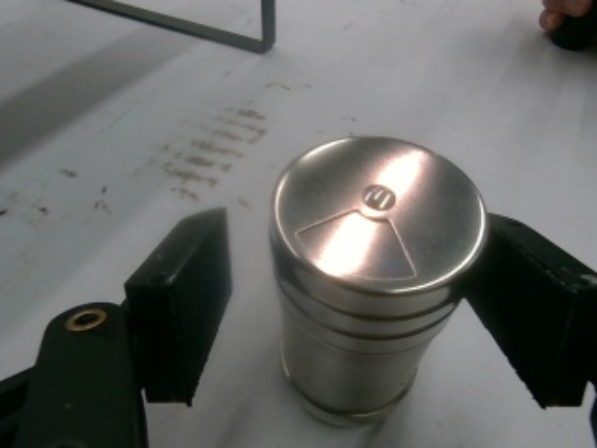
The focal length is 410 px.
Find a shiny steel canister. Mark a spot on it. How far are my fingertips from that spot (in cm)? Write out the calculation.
Where the fingertips would meet: at (344, 231), depth: about 11.2 cm
Shiny steel canister: at (377, 230), depth: about 7.1 cm
Forward = object depth - fingertip depth = 7.1 - 11.2 = -4.1 cm
Right of the fingertips: about 0.2 cm
Down from the fingertips: about -0.1 cm
Straight-line distance = sqrt(forward^2 + right^2 + down^2) = sqrt((-4.1)^2 + 0.2^2 + (-0.1)^2) = 4.1 cm
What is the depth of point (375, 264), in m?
0.066
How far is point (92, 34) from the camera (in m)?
0.282
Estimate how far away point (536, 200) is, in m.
0.187
